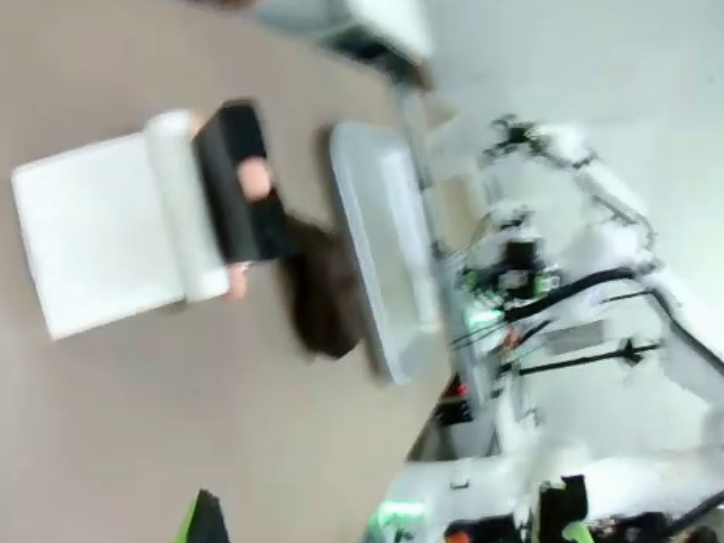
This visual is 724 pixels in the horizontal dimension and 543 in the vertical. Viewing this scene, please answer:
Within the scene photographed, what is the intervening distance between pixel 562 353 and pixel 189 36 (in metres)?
2.571

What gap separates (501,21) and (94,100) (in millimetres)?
3617

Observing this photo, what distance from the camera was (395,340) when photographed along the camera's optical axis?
2.747ft

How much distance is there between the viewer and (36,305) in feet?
0.961

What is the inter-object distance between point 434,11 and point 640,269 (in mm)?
3226

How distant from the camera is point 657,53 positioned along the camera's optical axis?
3110 millimetres

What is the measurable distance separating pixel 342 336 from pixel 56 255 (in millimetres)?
329

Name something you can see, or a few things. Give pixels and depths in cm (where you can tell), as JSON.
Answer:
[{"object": "cloth", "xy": [325, 291], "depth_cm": 56.0}, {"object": "tray", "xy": [384, 245]}, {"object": "stand", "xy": [102, 237], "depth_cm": 30.7}]

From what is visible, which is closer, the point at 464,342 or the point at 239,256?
the point at 239,256

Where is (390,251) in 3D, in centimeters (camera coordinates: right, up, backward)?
(4.6, 3.1, -89.8)

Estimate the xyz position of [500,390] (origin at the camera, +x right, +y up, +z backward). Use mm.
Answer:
(625, -529, -2459)

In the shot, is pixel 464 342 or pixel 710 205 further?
pixel 710 205

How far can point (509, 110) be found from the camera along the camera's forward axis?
3.587 meters

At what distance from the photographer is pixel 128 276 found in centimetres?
31.3

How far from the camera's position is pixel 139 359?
36.5 cm

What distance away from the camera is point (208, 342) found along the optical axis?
439 mm

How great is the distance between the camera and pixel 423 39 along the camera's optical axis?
1.519 m

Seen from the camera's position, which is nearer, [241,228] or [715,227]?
[241,228]
